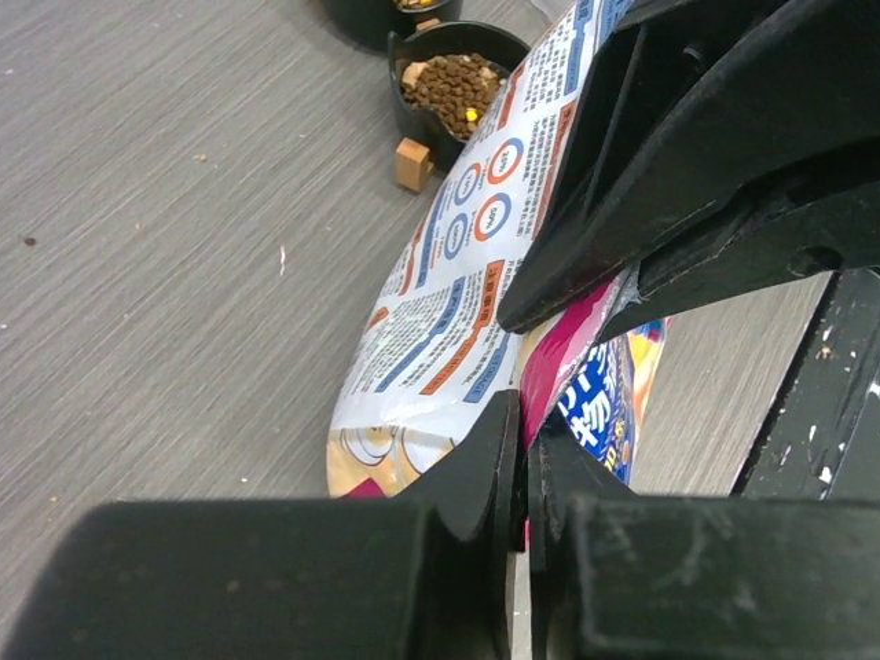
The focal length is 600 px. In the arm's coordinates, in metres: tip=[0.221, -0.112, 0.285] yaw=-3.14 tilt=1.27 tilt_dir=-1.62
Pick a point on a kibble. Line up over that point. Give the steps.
Kibble: at (451, 83)
Spot straight below the gripper: (517, 404)
Offset right in the image ≈ -0.019 m
Offset up in the image ≈ 0.330 m
Image right, in the arm's axes = (cos(yaw), sin(yaw)) = (cos(-3.14), sin(-3.14)) = (-1.000, -0.002)
Image up, in the arm's axes = (-sin(yaw), cos(yaw)) = (0.002, -1.000)
Move = offset right × image right + offset up × image up = -0.019 × (-1.000, -0.002) + 0.330 × (0.002, -1.000) = (0.020, -0.330) m
Target = tip + move = (0.221, -0.112) + (0.020, -0.330) = (0.241, -0.442) m
Distance to move = √(0.020² + (-0.330)²) = 0.331 m
Lined up to begin with (within 0.02 m)? 0.331 ≥ 0.02, so no
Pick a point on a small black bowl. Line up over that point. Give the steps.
Small black bowl: at (464, 37)
Spot straight below the gripper: (517, 404)
Offset right in the image ≈ -0.012 m
Offset up in the image ≈ 0.381 m
Image right, in the arm's axes = (cos(yaw), sin(yaw)) = (cos(-3.14), sin(-3.14)) = (-1.000, -0.002)
Image up, in the arm's axes = (-sin(yaw), cos(yaw)) = (0.002, -1.000)
Move = offset right × image right + offset up × image up = -0.012 × (-1.000, -0.002) + 0.381 × (0.002, -1.000) = (0.013, -0.381) m
Target = tip + move = (0.221, -0.112) + (0.013, -0.381) = (0.234, -0.493) m
Distance to move = √(0.013² + (-0.381)²) = 0.381 m
Lined up to begin with (within 0.02 m)? 0.381 ≥ 0.02, so no
